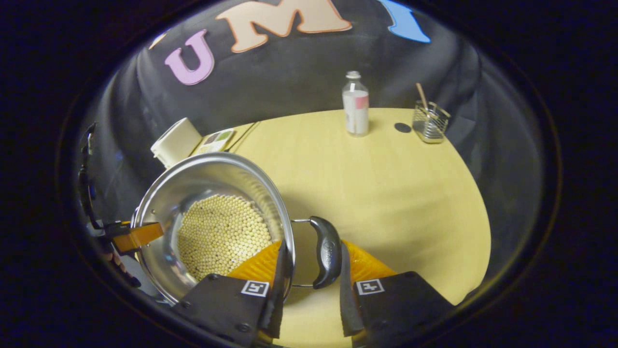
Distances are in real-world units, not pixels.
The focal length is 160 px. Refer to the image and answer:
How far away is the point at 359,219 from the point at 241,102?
0.57 metres

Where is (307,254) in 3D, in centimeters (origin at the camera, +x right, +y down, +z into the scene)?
(-0.4, 14.3, 22.5)

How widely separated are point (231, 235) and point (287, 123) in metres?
0.44

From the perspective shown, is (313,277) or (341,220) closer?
(313,277)

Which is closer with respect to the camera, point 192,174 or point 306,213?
point 192,174

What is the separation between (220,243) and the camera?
0.580 feet

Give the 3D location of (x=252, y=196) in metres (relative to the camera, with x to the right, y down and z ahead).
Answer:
(-0.077, 0.029, 0.196)

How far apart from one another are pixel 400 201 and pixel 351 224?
0.346ft

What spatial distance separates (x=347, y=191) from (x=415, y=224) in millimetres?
150

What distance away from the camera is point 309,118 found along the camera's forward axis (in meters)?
0.50

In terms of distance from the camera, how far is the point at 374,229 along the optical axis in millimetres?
231

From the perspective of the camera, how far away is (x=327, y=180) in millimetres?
320

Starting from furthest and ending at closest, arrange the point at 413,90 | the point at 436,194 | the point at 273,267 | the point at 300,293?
the point at 413,90 → the point at 436,194 → the point at 300,293 → the point at 273,267

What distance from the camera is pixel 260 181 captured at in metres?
0.15

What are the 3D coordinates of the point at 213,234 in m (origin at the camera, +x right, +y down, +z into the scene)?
(-0.144, 0.095, 0.185)

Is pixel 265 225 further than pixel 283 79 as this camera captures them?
No

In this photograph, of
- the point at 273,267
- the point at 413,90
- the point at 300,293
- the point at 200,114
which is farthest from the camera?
the point at 200,114

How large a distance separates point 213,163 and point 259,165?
0.22 meters

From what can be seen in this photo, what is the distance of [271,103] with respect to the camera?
0.49 m

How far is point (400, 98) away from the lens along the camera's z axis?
0.42 m

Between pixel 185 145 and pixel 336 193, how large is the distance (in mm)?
638

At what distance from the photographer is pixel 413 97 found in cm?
40.6

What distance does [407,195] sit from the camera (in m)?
0.26
